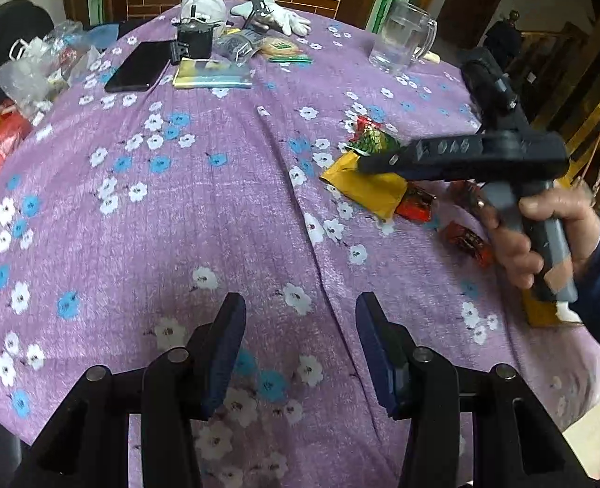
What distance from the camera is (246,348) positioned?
18.9 cm

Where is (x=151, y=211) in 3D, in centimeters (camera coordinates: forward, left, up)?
(22.7, 12.8, 2.7)

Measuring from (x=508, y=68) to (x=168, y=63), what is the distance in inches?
140.05

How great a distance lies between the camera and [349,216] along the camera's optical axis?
0.270m

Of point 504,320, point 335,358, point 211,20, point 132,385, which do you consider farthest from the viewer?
point 211,20

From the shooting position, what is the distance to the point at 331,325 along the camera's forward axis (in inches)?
8.23

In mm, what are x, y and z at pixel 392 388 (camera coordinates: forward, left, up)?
(73, -26, -42)

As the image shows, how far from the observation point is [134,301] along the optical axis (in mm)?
187

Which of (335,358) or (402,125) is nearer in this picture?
(335,358)

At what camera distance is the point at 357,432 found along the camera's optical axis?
17.0cm

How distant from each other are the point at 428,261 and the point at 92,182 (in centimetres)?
33.8

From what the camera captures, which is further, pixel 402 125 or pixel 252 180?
pixel 402 125

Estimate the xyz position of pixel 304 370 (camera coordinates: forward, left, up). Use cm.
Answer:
(18.8, -0.3, -8.8)

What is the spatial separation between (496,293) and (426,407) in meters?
0.278

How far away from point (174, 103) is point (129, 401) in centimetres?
34.0

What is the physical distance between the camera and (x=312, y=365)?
19.1 centimetres

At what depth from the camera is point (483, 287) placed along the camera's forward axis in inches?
10.47

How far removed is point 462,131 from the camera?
432 mm

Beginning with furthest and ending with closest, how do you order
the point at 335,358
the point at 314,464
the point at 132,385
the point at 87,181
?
the point at 87,181, the point at 335,358, the point at 314,464, the point at 132,385

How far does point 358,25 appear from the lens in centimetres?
102.1

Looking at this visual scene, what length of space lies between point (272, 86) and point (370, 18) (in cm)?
121.3

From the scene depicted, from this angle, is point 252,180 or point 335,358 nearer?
point 335,358

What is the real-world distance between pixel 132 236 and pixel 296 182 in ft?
0.490
